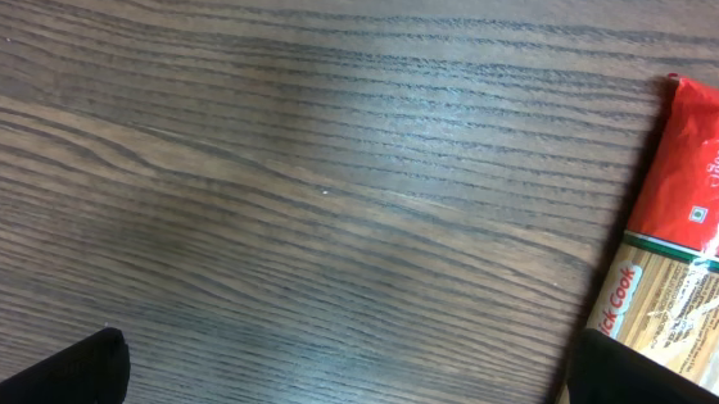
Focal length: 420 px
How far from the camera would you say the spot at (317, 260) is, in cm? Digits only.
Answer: 18.0
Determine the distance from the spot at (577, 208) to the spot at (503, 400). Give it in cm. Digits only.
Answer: 9.5
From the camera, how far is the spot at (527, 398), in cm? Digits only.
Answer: 19.7
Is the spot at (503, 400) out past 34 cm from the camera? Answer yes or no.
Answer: no
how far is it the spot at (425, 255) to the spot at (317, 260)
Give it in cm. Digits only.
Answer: 4.7
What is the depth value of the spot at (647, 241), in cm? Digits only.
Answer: 17.5
